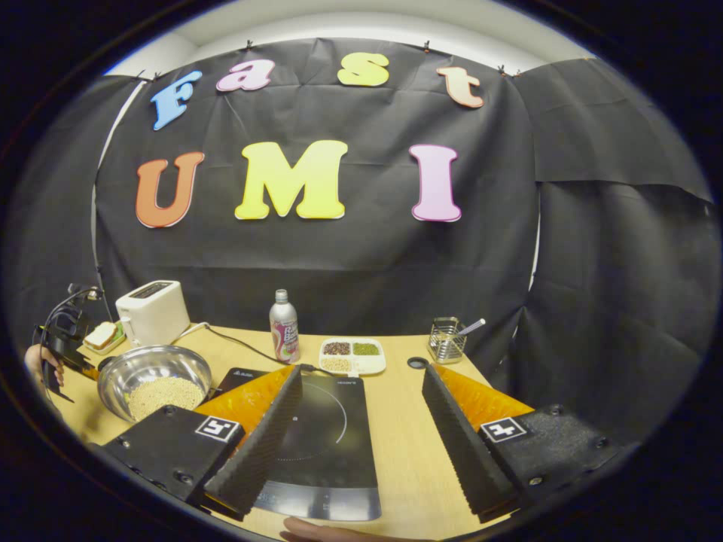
**What distance is the spot at (260, 275) from the camera at?**
The spot at (260, 275) sits about 0.753 m away.

**Which of the induction cooktop at (330, 436) and the spot at (184, 281) is at the front, depth-wise?**
The induction cooktop at (330, 436) is in front.

**Is it more than 0.38 m from the camera to the spot at (364, 240)?**
Yes

**Need depth of the spot at (436, 357) from the camera.**
Around 0.530 m.

**How far is the induction cooktop at (330, 436) from the spot at (467, 352)?**
approx 0.721 m

